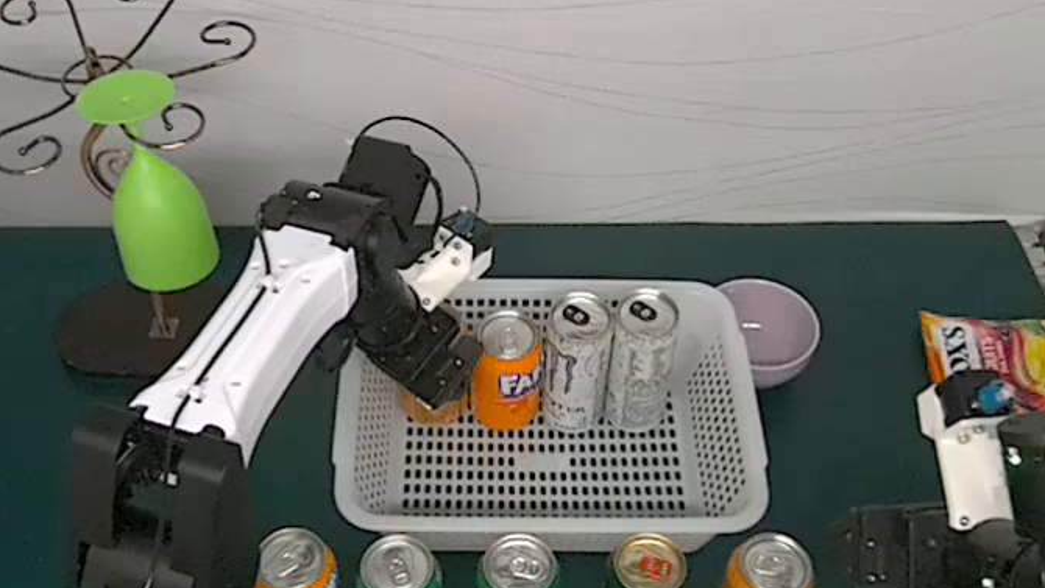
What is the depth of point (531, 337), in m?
1.001
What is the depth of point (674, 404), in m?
1.098
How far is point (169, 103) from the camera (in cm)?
86.9
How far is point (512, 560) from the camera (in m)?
0.866
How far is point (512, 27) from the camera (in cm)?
108.7
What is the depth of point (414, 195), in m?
0.859
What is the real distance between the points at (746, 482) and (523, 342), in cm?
22.3
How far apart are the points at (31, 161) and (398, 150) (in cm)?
26.9
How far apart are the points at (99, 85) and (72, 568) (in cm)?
43.0
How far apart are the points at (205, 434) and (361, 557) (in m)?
0.284
